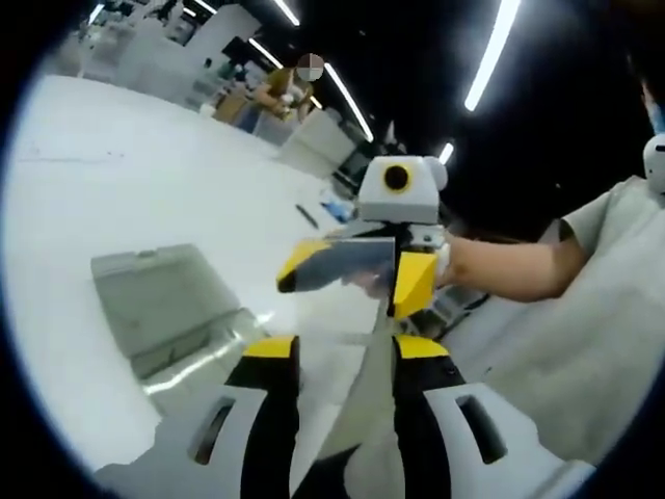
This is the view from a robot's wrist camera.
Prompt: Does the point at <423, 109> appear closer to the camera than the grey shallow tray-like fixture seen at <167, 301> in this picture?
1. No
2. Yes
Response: 1.

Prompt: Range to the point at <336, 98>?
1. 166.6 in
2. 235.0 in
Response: 1.

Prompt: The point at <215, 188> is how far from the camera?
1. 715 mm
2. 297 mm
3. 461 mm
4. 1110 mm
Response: 3.

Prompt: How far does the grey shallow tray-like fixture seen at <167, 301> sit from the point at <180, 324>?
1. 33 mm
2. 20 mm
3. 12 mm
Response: 1.

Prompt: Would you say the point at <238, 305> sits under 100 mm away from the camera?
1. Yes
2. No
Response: 2.

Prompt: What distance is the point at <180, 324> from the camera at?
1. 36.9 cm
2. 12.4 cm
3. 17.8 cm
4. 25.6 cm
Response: 3.

